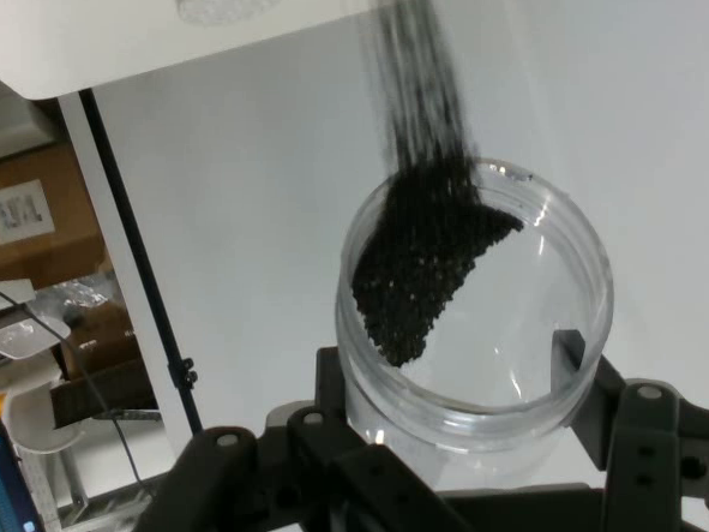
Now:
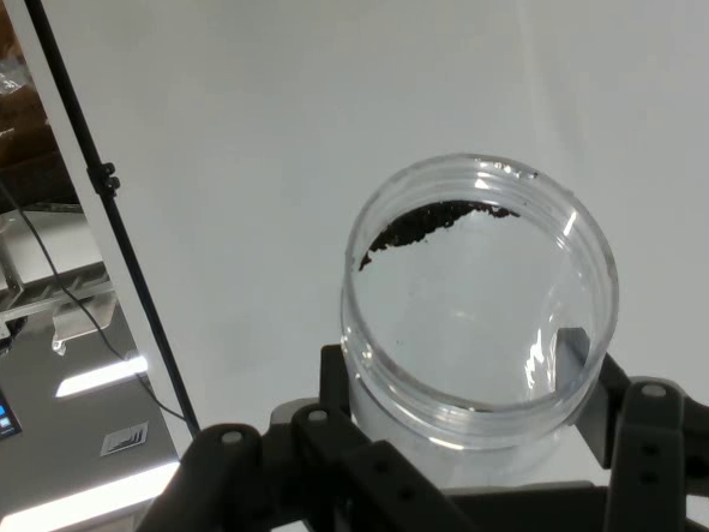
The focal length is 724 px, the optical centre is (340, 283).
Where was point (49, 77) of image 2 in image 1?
[136, 286]
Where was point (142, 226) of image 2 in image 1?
[213, 422]
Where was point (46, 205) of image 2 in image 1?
[119, 413]
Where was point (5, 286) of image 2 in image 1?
[70, 501]
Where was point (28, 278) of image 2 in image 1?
[92, 492]
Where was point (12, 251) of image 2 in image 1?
[79, 465]
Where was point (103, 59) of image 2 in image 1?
[184, 268]
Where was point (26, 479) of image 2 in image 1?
out of view
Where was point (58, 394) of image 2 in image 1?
out of view
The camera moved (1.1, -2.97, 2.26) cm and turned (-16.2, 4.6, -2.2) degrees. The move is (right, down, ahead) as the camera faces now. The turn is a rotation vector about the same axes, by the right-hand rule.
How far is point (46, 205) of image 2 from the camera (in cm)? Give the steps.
Match in image 1: (119, 413)
Lens distortion: small
With the camera's turn undone = (119, 413) rotated by (16.2, -4.6, 2.2) degrees = (55, 197)
Shift in x = 55 − 46 = 9 px, too small to triangulate
Depth ≈ 188.6 cm
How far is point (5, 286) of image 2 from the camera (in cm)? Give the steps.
Match in image 1: (70, 501)
Lens distortion: small
With the camera's turn undone = (70, 501) rotated by (16.2, -4.6, 2.2) degrees = (10, 282)
Shift in x = 10 − 5 = 5 px, too small to triangulate
Depth ≈ 384.3 cm
